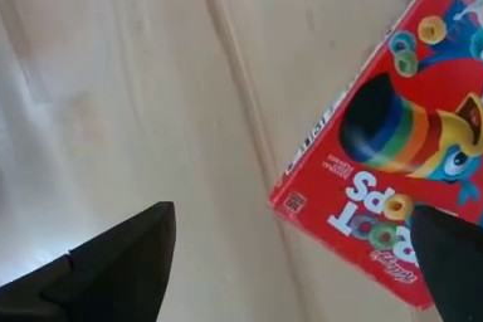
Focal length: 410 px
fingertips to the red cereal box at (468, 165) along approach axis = 31 mm.
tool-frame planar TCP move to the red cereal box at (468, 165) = Right 61 mm; up 4 mm.
